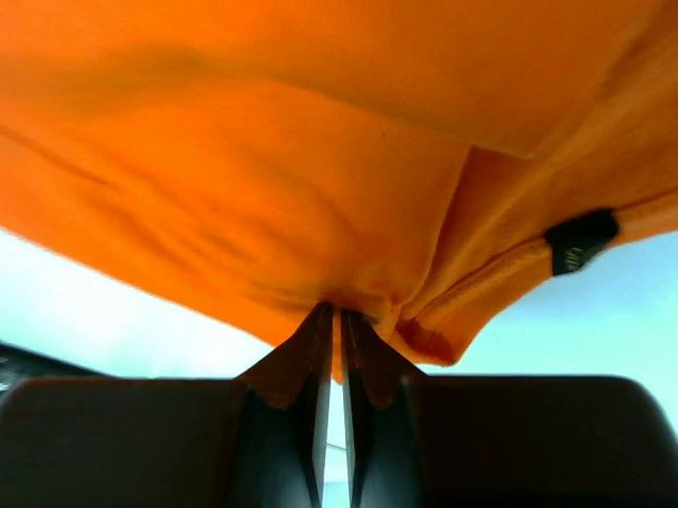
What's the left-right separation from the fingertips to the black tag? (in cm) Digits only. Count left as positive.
-6.5

